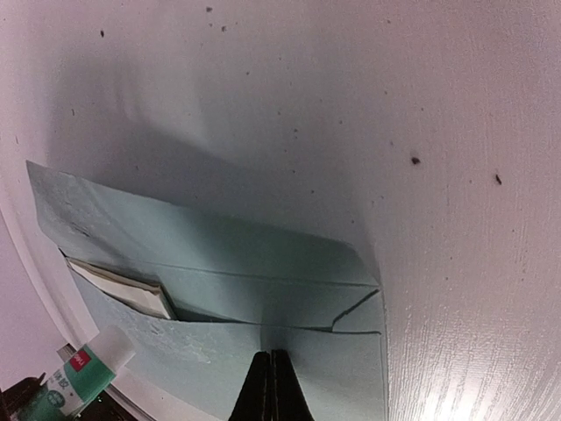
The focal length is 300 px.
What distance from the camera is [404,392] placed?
0.072 metres

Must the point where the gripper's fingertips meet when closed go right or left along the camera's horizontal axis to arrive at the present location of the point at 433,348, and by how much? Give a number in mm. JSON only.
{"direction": "right", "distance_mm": 40}

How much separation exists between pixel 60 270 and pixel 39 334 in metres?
0.442

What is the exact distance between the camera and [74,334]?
352mm

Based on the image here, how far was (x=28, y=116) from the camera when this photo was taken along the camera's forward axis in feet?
0.469

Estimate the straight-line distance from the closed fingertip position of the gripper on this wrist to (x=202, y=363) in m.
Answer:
0.051

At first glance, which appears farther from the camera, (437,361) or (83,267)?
(83,267)

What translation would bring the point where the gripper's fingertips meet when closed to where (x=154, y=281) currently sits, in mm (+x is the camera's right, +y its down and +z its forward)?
(-49, -23, 22)

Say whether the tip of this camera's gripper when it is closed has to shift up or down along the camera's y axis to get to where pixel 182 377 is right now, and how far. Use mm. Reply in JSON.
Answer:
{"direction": "down", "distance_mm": 45}

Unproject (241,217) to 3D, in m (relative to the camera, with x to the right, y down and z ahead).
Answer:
(-0.008, 0.002, 0.076)

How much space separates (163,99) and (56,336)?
2.250ft

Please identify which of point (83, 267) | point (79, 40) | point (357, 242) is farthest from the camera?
point (83, 267)

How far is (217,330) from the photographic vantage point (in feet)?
0.343

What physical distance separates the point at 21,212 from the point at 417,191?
0.373 m

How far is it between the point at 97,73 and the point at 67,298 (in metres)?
0.269

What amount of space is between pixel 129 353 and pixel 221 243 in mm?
75

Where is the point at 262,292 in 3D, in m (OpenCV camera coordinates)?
(-0.003, 0.023, 0.083)

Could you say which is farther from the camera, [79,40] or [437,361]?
[79,40]

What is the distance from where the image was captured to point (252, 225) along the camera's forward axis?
0.245 feet

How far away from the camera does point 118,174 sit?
100 millimetres

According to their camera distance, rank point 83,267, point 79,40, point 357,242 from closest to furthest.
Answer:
1. point 357,242
2. point 79,40
3. point 83,267

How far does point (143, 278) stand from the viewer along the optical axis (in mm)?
120

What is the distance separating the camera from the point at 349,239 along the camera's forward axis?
6.3cm

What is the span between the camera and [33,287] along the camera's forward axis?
0.465 meters

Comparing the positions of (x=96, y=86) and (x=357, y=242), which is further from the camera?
(x=96, y=86)

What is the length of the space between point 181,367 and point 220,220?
0.368 ft

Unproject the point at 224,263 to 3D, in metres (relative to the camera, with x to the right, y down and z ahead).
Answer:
(-0.014, 0.015, 0.086)
